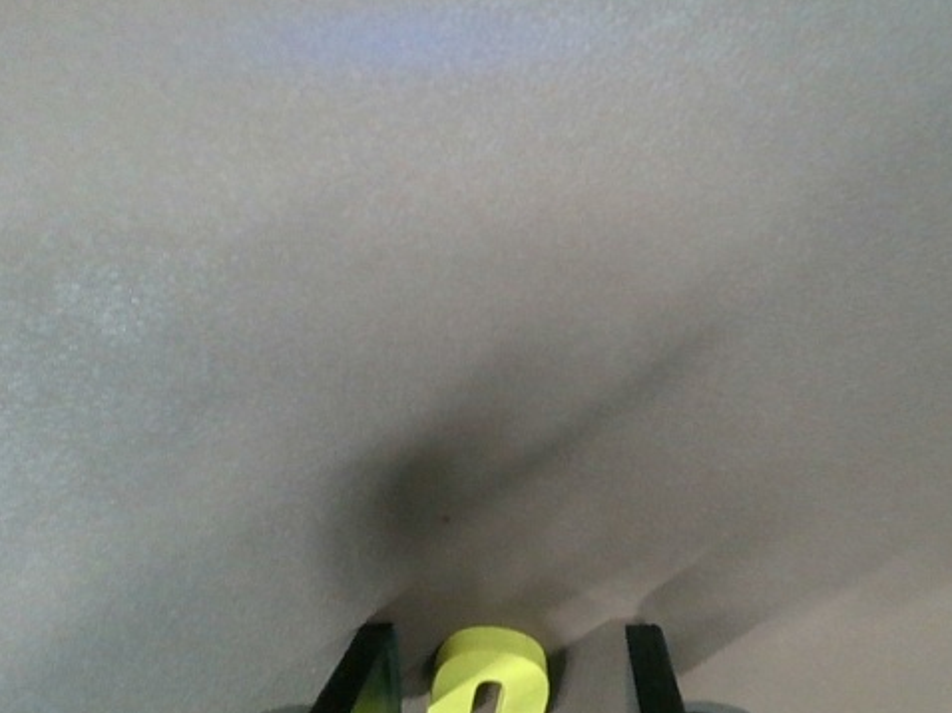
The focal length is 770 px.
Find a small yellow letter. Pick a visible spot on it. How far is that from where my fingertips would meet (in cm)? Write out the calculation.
Where the fingertips would meet: pixel (511, 660), depth: about 16.4 cm
Small yellow letter: pixel (490, 656), depth: about 15.0 cm
Ahead = object depth - fingertip depth = 15.0 - 16.4 = -1.4 cm
Right of the fingertips: about -0.3 cm
Down from the fingertips: about -0.6 cm
Total distance = sqrt(ahead^2 + right^2 + down^2) = sqrt((-1.4)^2 + (-0.3)^2 + (-0.6)^2) = 1.6 cm
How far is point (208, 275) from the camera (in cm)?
13.0
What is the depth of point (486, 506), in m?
0.15
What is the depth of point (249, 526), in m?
0.14
